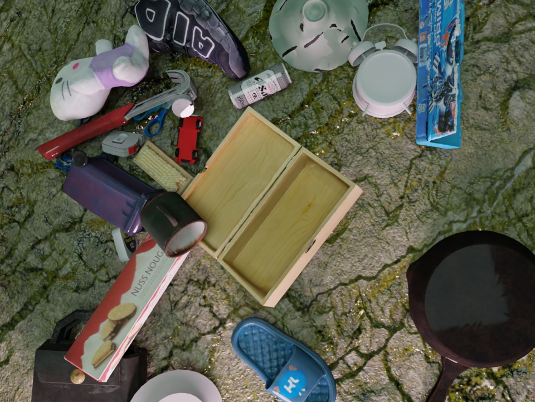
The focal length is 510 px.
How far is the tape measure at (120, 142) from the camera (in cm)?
92.5
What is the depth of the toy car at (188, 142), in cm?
92.2
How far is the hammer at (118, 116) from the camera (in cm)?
91.0
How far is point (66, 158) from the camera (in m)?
0.951
